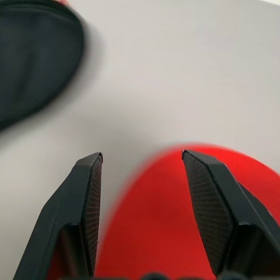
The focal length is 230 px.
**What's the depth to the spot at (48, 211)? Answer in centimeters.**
6.5 centimeters

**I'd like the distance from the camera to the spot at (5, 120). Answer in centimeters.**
18.7 centimeters

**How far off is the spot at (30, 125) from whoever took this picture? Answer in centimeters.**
19.5 centimeters

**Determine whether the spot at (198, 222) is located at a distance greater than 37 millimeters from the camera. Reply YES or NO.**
YES

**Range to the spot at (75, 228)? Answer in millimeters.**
60 millimeters

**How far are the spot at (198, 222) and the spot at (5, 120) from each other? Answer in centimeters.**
17.6 centimeters

